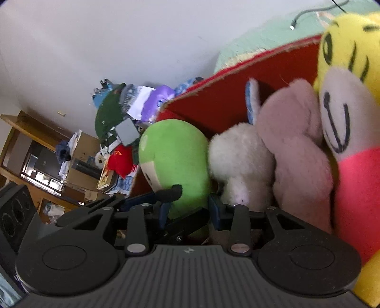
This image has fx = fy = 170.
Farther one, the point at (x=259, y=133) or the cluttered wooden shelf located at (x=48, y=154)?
The cluttered wooden shelf located at (x=48, y=154) lies farther out.
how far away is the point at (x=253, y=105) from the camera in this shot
Its depth is about 16.1 cm.
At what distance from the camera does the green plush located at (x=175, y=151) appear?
It's roughly 15.9 cm from the lens.
